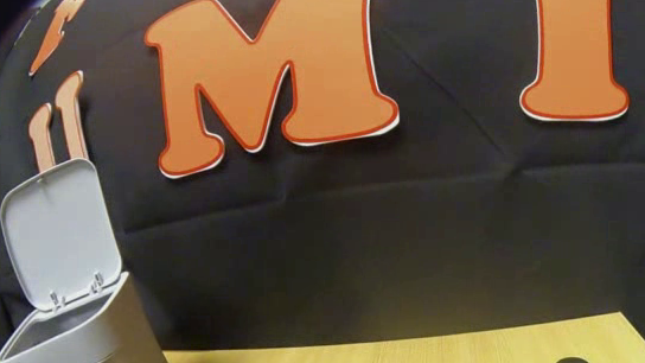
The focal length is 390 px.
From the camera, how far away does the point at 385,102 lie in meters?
0.462

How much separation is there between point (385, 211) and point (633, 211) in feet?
1.176

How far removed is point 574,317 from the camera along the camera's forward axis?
0.473 metres

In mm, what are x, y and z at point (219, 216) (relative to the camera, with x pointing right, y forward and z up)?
(-158, 569, -50)

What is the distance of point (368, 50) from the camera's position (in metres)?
0.451

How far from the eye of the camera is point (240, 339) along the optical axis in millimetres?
642

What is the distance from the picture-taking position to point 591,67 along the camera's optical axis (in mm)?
382

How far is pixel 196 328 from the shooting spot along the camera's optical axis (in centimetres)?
65.6

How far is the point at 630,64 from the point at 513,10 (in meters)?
0.173

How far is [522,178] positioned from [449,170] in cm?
9.6

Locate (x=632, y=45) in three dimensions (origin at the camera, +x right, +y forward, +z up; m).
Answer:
(0.361, 0.356, 0.241)

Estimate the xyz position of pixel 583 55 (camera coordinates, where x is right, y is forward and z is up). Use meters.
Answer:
(0.296, 0.381, 0.207)

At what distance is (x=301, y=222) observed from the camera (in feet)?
1.768

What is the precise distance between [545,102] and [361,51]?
23.9 centimetres

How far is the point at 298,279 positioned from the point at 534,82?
0.454 m

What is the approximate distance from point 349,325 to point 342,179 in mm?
272

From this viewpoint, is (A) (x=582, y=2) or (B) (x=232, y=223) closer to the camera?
(A) (x=582, y=2)

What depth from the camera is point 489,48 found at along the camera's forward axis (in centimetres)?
41.5

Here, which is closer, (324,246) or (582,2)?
(582,2)

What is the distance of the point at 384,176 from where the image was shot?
1.607 feet
